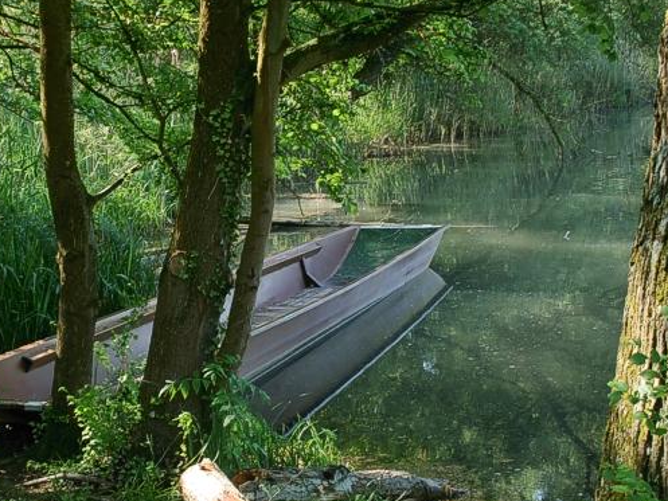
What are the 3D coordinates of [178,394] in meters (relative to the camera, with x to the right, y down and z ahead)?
(-0.70, 0.65, 4.67)

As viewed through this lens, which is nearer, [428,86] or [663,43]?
[663,43]

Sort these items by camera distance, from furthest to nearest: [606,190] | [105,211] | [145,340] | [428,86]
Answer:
[428,86] → [606,190] → [105,211] → [145,340]

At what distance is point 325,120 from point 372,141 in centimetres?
1884

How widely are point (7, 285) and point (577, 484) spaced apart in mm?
4188

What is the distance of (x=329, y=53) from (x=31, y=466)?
2.39 metres

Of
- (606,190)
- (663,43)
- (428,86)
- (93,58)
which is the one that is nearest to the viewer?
(663,43)

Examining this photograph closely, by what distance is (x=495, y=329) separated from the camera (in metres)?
10.7

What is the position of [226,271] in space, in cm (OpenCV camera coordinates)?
(-49, 10, 474)

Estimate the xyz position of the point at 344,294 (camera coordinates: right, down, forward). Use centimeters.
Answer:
(11, 45, 1068)

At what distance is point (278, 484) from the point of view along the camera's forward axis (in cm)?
445

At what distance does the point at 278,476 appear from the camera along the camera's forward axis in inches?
178

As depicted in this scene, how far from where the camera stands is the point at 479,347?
1006 cm

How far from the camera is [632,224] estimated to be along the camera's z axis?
1614 centimetres

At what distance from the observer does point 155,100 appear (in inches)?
204

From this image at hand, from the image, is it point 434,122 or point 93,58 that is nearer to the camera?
point 93,58

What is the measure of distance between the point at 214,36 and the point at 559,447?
4.13 meters

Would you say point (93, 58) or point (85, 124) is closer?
point (93, 58)

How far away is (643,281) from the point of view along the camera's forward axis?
126 inches

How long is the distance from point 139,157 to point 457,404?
3.85m

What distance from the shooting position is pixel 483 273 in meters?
13.4

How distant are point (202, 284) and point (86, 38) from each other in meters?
1.59

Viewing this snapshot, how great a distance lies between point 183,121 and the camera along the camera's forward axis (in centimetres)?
632
